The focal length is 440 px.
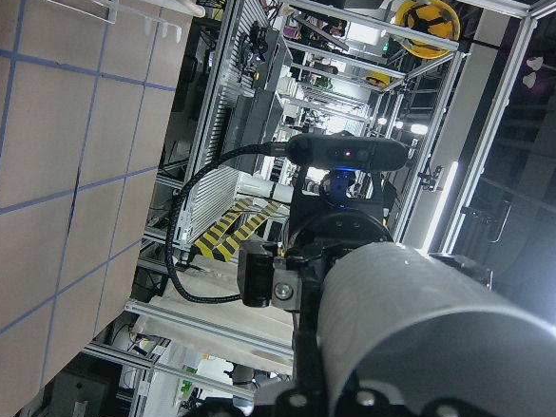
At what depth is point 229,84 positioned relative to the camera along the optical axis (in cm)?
198.5

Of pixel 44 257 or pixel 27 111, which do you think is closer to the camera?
pixel 27 111

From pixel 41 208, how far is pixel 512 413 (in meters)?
0.839

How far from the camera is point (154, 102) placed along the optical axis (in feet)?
3.903

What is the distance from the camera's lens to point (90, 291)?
115.2 centimetres

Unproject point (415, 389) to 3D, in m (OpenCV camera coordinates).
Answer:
(0.054, 0.071, 0.173)

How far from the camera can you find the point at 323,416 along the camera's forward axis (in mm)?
108

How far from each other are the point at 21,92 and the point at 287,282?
0.636 metres

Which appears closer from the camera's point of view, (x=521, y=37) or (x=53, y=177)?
(x=53, y=177)

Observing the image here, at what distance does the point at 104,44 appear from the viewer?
0.854 metres

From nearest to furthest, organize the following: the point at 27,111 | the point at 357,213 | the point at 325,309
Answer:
1. the point at 325,309
2. the point at 357,213
3. the point at 27,111

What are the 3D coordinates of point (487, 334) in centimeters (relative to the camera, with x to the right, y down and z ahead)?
(7.4, 4.5, 15.5)

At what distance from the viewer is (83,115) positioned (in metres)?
0.858

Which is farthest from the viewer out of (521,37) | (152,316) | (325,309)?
(152,316)

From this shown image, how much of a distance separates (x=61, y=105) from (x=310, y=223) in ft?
2.149

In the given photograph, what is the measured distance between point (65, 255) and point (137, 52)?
477 mm

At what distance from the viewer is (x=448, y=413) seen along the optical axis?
0.337 feet

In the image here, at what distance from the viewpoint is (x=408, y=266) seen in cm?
15.0

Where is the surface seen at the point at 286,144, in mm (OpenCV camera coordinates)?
(6, -46, 317)

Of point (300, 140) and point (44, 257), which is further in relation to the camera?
point (44, 257)

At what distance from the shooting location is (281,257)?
9.36 inches

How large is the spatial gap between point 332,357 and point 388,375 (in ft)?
0.181

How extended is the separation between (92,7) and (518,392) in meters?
0.859
